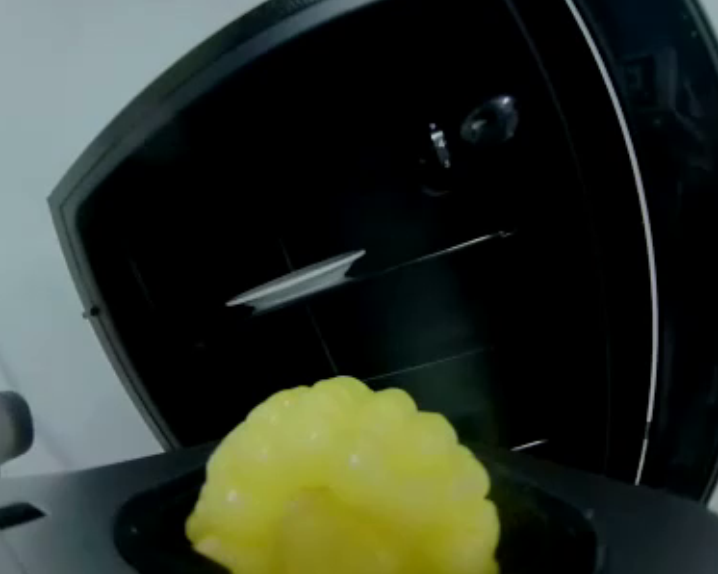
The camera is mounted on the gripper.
Input: Which is farther away in this picture, pixel <268, 513> or pixel <122, 160>? Reply in plain English.
Output: That would be pixel <122, 160>.
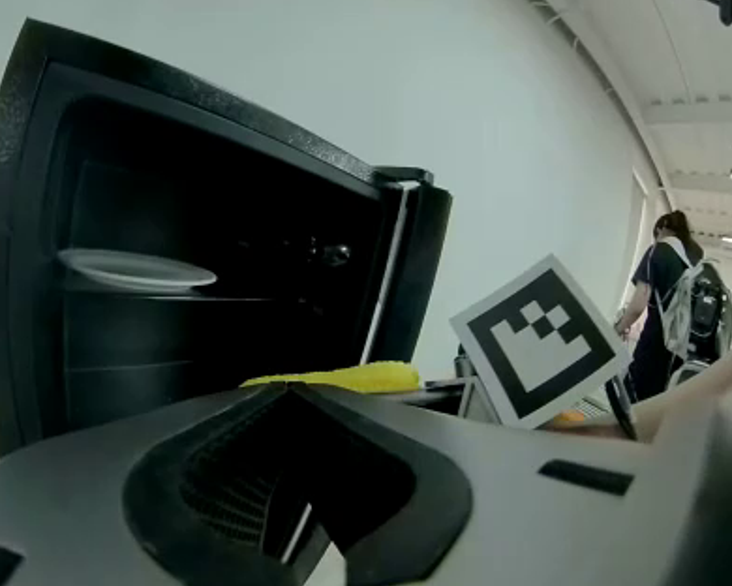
Input: Which is farther away in this picture, the white plate at pixel <137, 269> or pixel <487, 74>? Reply in plain English.
Output: That would be pixel <487, 74>.
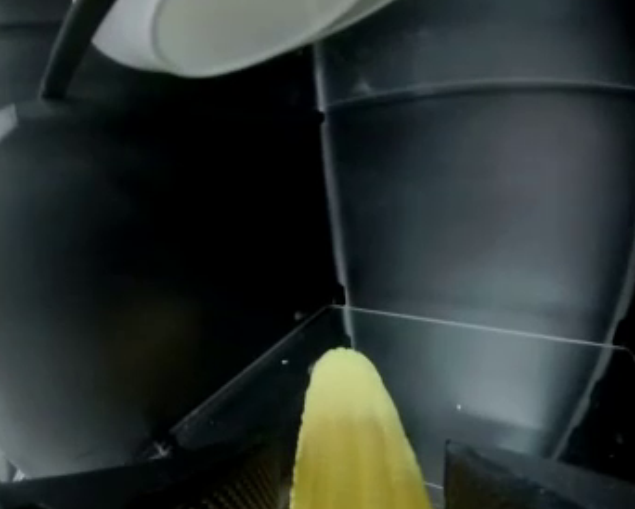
Input: Which is farther away in this picture, the fridge at pixel <492, 186> or pixel <413, 305>? Reply in plain English.
Output: That would be pixel <413, 305>.
